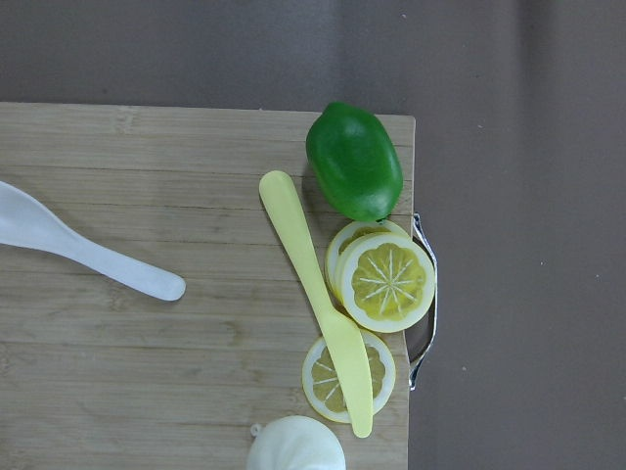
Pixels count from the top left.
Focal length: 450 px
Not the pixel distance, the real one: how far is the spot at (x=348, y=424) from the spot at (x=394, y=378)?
Roughly 4.1 centimeters in a straight line.
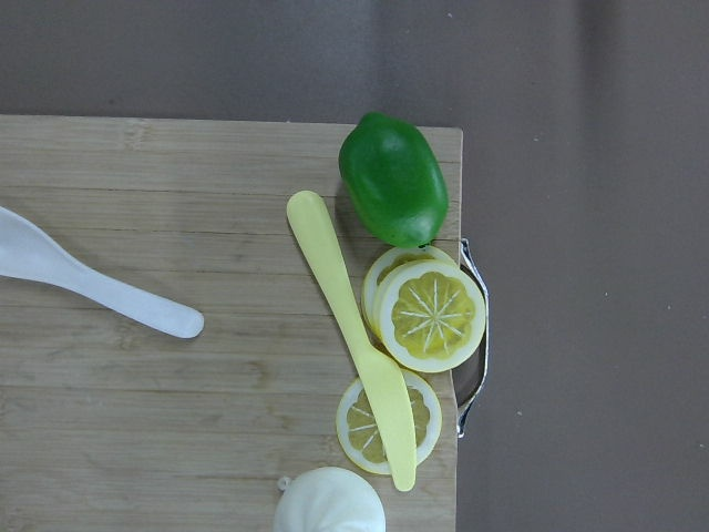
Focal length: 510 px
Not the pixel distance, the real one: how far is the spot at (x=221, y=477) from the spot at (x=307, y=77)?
Roughly 23.7 centimeters in a straight line.
